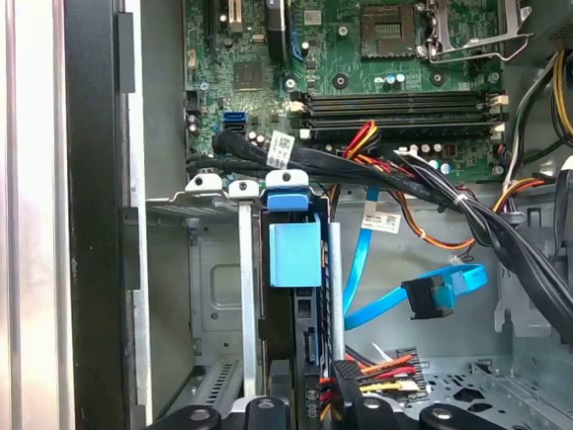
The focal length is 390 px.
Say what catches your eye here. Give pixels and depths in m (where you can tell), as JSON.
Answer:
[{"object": "blue cable", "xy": [362, 243]}, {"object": "black connector", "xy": [431, 295], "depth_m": 0.197}, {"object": "disk", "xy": [293, 255], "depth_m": 0.162}, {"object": "green board", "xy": [367, 86], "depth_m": 0.308}]

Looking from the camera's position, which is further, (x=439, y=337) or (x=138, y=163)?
(x=439, y=337)

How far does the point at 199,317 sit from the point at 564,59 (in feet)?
1.121

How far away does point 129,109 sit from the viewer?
155mm

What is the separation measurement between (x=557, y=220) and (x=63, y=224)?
0.361 metres

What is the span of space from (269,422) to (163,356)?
150mm

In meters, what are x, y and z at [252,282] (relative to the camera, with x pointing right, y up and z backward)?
(-0.014, -0.028, -0.164)

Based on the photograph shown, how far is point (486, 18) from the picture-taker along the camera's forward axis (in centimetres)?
30.7

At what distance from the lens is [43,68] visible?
33.5 centimetres

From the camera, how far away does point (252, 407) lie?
0.361 ft

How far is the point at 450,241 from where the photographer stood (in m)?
0.313

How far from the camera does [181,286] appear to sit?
0.288 metres

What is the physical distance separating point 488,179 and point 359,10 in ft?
0.546

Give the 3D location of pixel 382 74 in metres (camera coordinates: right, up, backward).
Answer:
(0.075, 0.109, -0.309)

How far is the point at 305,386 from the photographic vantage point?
15.2 centimetres

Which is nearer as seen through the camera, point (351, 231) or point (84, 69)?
point (84, 69)

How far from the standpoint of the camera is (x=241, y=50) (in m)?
0.311
